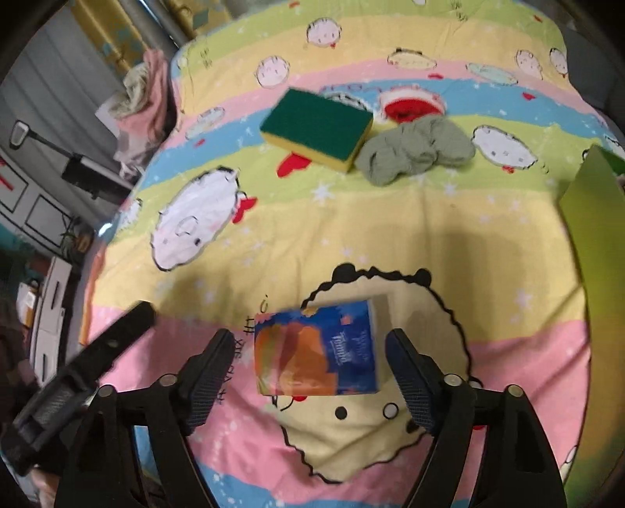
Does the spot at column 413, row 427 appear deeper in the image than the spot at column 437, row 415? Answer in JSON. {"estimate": true}
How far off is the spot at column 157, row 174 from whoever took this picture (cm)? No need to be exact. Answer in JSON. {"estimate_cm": 38}
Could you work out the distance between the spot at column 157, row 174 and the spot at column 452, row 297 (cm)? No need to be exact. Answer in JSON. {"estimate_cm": 51}
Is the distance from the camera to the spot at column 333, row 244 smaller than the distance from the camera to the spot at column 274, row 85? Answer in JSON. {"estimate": true}
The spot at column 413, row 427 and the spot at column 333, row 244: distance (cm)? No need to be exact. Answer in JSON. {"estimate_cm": 14}
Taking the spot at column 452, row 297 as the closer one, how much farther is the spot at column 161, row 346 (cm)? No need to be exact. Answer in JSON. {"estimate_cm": 6}
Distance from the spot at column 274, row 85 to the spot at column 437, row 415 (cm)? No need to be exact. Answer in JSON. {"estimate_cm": 55}
